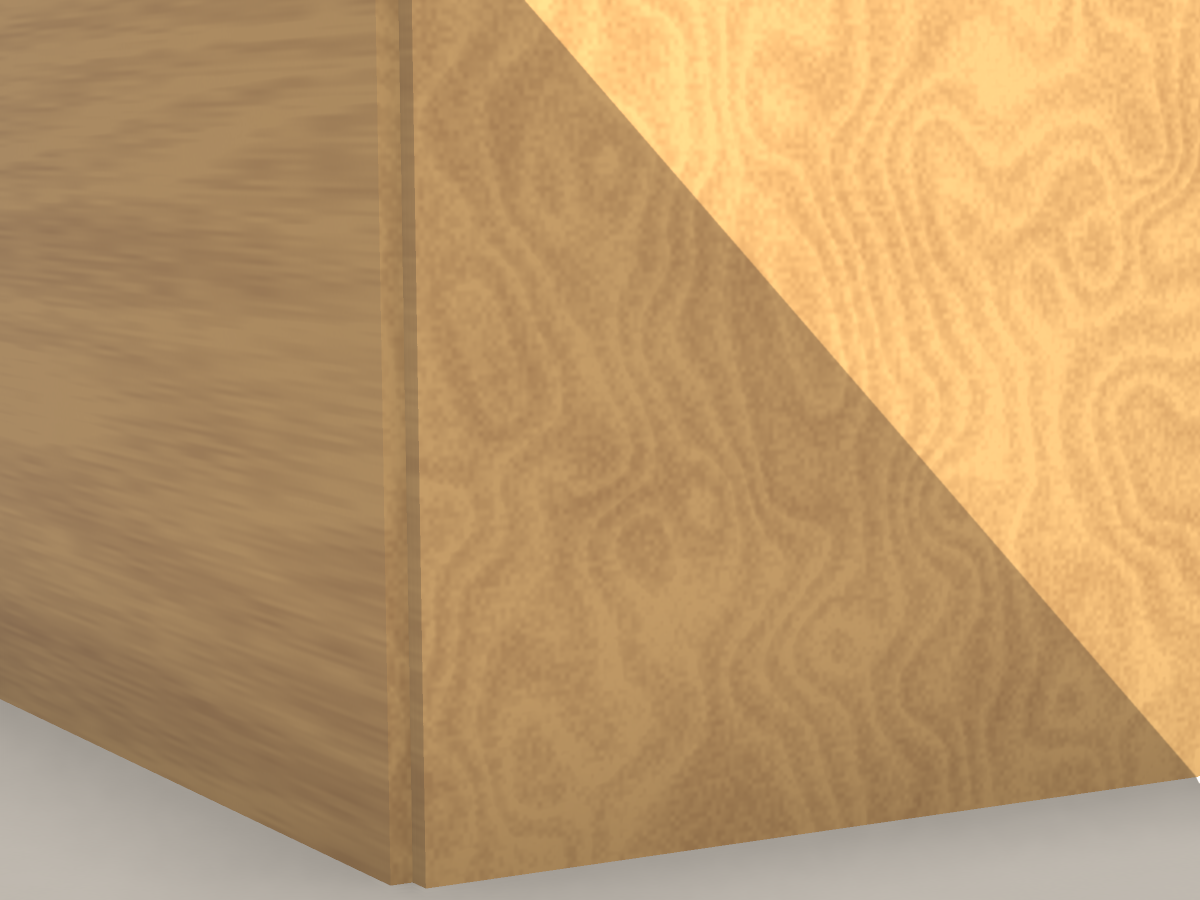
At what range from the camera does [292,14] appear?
1.460 feet

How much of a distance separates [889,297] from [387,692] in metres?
0.098

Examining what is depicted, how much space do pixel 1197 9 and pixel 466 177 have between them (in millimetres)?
133

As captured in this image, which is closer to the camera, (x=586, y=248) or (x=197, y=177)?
(x=586, y=248)

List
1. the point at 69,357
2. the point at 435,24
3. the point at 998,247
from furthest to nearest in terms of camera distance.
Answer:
the point at 69,357
the point at 998,247
the point at 435,24

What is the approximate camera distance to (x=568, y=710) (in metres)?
0.441

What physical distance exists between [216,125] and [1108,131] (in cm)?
13.9

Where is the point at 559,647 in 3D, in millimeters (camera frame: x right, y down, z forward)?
(-6, 28, 439)

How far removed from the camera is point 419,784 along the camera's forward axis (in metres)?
0.431

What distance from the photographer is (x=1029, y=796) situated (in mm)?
484

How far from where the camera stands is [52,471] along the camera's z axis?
1.794 ft

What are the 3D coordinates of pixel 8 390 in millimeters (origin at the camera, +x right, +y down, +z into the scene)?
(-109, -11, 565)

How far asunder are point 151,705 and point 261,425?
70 mm

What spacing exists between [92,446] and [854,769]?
0.489 feet

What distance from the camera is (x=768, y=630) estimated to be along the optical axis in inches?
17.98

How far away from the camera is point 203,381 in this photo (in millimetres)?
483

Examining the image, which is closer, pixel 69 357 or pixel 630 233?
pixel 630 233

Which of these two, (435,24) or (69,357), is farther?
(69,357)

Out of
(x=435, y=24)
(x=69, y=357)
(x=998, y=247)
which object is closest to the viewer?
(x=435, y=24)

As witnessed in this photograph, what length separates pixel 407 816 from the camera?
1.424 ft

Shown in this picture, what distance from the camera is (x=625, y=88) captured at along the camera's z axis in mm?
437

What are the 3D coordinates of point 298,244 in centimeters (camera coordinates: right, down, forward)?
(-4.4, -3.0, 44.8)

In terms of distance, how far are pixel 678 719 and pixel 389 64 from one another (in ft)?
0.344
